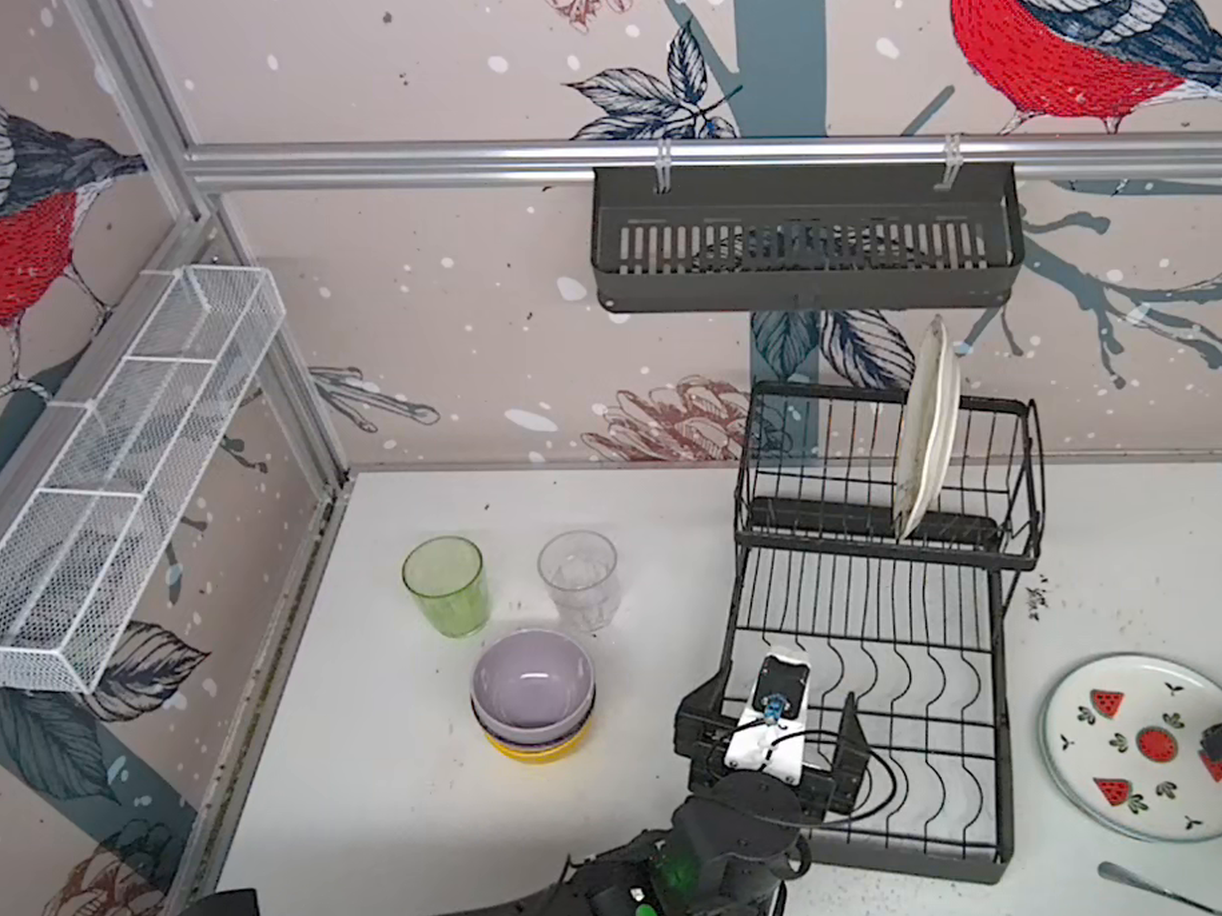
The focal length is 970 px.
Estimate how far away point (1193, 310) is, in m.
1.11
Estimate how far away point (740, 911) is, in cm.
58.6
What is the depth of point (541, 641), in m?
0.93
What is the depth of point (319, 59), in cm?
90.2
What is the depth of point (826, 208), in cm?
96.1
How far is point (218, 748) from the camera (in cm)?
103.1
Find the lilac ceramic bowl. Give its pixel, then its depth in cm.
(536, 688), 95.9 cm
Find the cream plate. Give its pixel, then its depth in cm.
(928, 443), 76.7 cm
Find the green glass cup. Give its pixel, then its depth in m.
(445, 574), 1.027 m
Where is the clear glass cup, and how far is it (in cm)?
(578, 566), 108.6 cm
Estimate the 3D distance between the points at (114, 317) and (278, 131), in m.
0.24
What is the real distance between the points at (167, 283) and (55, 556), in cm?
29.2
